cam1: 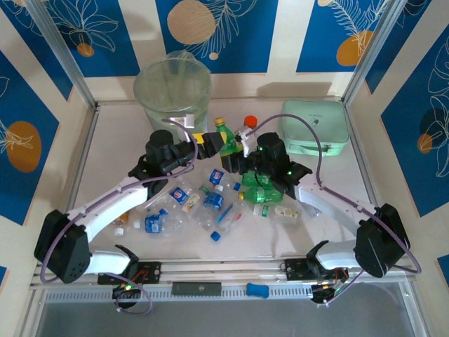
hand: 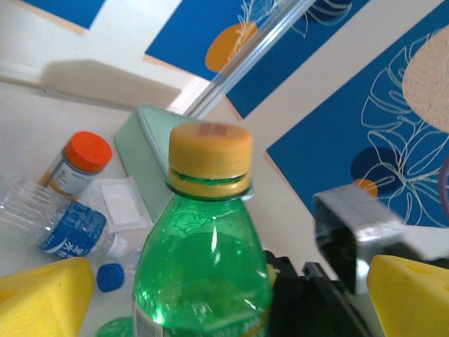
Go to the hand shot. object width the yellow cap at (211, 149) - 2.8 centimeters
